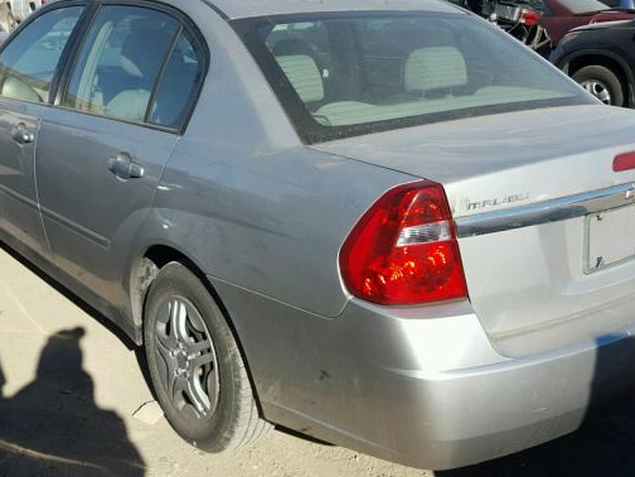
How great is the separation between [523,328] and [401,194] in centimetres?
52

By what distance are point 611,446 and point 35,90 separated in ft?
10.1

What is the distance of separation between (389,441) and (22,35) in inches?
129

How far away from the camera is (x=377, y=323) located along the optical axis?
219cm

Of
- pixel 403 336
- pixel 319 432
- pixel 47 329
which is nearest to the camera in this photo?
pixel 403 336

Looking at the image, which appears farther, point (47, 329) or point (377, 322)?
point (47, 329)

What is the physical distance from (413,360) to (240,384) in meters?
0.82

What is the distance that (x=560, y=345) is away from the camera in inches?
91.4

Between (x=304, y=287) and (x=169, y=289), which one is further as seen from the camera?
(x=169, y=289)

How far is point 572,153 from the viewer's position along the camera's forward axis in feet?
7.95

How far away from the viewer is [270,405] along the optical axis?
270 cm

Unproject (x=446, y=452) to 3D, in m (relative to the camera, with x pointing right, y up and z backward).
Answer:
(0.36, -0.59, -2.27)

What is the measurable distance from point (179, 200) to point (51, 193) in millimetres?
1147

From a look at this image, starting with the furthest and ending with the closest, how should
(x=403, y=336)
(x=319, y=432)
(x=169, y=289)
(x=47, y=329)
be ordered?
(x=47, y=329) > (x=169, y=289) > (x=319, y=432) > (x=403, y=336)

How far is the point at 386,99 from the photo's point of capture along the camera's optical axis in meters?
2.97

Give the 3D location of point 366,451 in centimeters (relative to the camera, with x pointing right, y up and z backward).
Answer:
(14, -63, -244)

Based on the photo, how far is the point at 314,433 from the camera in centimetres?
258

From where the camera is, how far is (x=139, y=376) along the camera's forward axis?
3.71 metres

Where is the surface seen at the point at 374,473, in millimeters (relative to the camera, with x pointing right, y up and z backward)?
(210, -859, -3002)

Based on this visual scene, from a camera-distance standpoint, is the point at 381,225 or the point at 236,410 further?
the point at 236,410

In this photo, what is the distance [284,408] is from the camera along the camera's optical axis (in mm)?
2628

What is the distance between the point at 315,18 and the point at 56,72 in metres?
1.39

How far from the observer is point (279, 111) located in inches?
107
